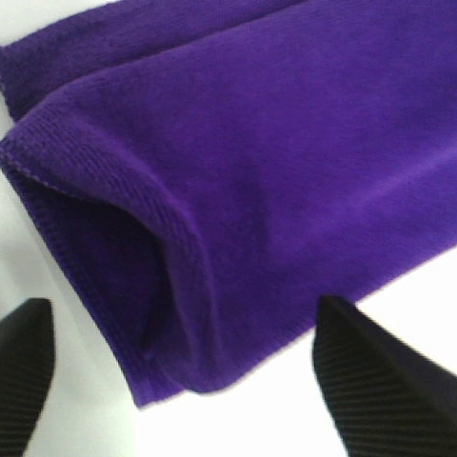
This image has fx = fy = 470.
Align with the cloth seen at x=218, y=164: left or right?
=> right
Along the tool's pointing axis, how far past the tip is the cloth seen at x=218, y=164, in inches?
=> around 1.7 in
